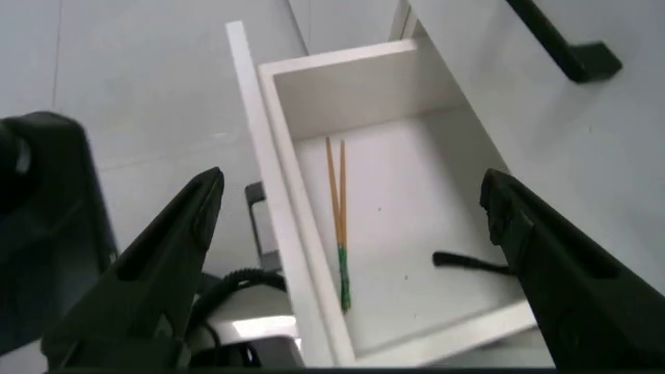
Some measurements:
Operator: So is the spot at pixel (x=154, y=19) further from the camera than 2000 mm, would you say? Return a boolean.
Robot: false
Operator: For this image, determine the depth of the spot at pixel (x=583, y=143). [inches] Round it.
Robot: 8 in
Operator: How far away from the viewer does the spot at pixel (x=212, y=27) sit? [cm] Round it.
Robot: 106 cm
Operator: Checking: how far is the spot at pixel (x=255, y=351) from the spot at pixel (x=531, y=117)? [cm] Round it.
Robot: 47 cm
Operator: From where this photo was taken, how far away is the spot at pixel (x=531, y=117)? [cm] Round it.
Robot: 24 cm
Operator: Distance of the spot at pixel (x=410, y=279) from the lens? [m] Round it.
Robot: 0.38 m
